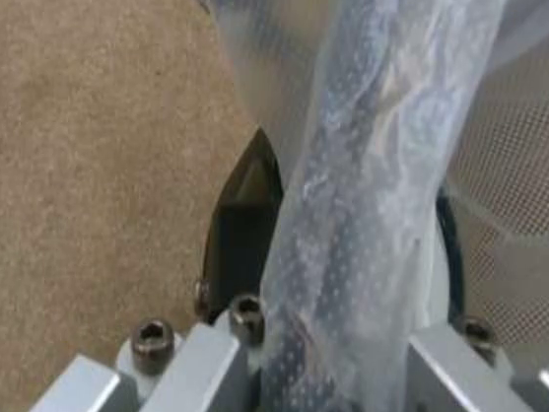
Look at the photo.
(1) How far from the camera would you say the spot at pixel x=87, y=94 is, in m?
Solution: 0.422 m
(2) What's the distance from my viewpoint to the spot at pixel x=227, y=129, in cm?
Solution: 46.4 cm
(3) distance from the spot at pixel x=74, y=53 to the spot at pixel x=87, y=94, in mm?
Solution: 34 mm
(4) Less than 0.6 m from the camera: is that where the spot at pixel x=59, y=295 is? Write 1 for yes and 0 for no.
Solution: 1
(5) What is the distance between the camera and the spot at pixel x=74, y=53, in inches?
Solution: 16.8 in
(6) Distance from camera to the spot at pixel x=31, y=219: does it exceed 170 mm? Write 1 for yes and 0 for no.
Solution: 1
